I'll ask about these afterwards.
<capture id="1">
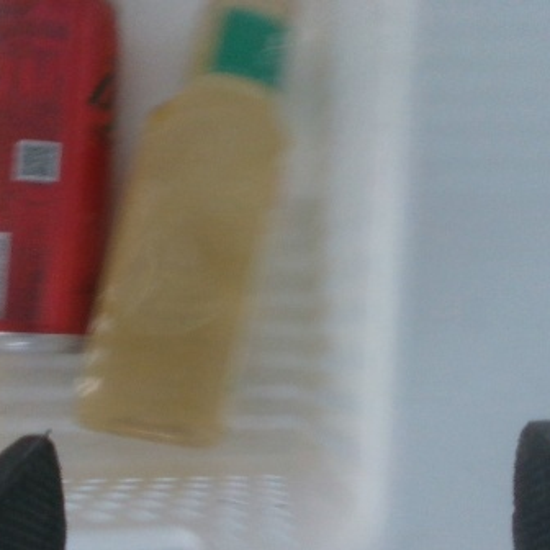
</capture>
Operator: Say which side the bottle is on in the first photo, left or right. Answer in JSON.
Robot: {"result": "left"}
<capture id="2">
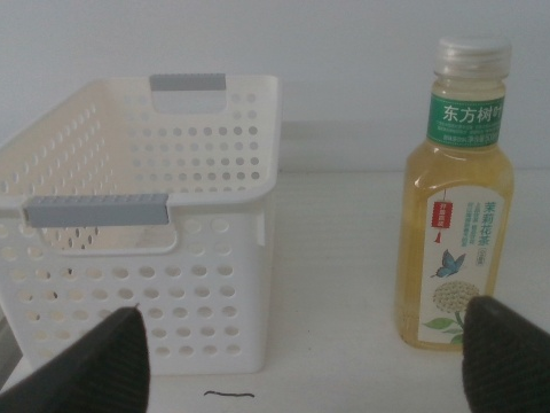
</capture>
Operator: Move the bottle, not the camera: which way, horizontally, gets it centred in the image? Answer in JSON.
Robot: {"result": "left"}
